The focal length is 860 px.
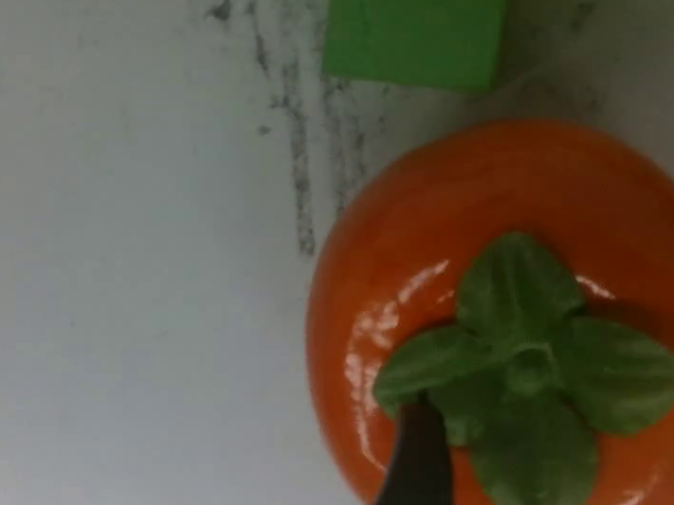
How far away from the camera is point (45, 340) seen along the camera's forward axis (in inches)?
8.88

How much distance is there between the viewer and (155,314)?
219mm

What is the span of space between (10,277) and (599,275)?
0.155 metres

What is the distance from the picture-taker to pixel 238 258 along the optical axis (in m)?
0.213

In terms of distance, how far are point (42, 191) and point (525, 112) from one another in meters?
0.123

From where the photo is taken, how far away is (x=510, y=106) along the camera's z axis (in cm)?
19.7

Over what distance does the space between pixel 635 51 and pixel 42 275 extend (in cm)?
15.5

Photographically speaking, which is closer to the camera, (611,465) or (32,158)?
(611,465)

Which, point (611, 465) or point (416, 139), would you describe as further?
point (416, 139)

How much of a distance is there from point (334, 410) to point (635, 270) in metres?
0.058

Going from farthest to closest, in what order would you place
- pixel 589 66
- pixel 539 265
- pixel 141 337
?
pixel 141 337 > pixel 589 66 > pixel 539 265

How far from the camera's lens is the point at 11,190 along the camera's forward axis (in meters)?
0.223

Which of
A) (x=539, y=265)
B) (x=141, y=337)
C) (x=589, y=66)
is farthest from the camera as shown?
(x=141, y=337)

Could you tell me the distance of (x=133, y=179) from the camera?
21.6cm

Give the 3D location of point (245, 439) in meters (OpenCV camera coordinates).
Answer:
(-0.023, 0.048, 0.218)

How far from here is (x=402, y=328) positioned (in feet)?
0.482

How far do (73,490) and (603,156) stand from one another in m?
0.163

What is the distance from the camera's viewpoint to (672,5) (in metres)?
0.189

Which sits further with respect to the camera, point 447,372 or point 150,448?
point 150,448

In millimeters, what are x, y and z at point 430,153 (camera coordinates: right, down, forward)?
(16, -17, 151)

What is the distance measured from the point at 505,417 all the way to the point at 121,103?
127 millimetres

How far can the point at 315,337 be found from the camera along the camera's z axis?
161mm

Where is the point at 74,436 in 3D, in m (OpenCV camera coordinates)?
(-0.070, 0.049, 0.227)
